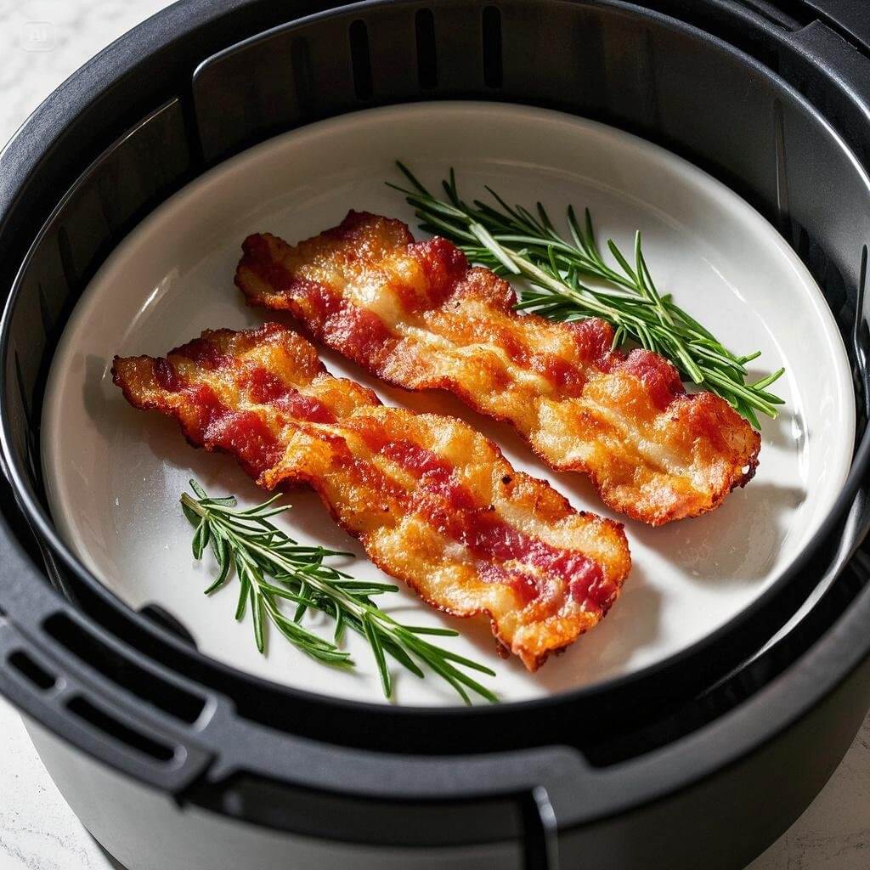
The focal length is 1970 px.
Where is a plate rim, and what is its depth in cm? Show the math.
Position in the image: (564, 118)
Edges: (88, 289), (850, 441)
Size in the image = √((850 − 88)² + (441 − 289)²) = 777 px
Actual size ≈ 20.4 cm
Distance = focal length × actual size ÷ size in the image = 1970 × 20.4 ÷ 777 = 51.7 cm
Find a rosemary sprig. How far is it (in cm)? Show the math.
Position in the image: (582, 300)
Edges: (398, 165), (781, 401)
Size in the image = √((781 − 398)² + (401 − 165)²) = 450 px
Actual size ≈ 11.8 cm
Distance = focal length × actual size ÷ size in the image = 1970 × 11.8 ÷ 450 = 51.7 cm
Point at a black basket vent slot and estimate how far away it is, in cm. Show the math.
Position in the image: (124, 671)
Edges: (46, 620), (197, 716)
Size in the image = √((197 − 46)² + (716 − 620)²) = 179 px
Actual size ≈ 3.9 cm
Distance = focal length × actual size ÷ size in the image = 1970 × 3.9 ÷ 179 = 42.9 cm
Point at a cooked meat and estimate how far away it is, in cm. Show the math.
Position in the image: (505, 364)
Edges: (249, 238), (745, 481)
Size in the image = √((745 − 249)² + (481 − 238)²) = 552 px
Actual size ≈ 13.9 cm
Distance = focal length × actual size ÷ size in the image = 1970 × 13.9 ÷ 552 = 49.6 cm
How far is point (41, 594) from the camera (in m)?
0.423
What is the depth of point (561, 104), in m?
0.555
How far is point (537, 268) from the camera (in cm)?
52.1
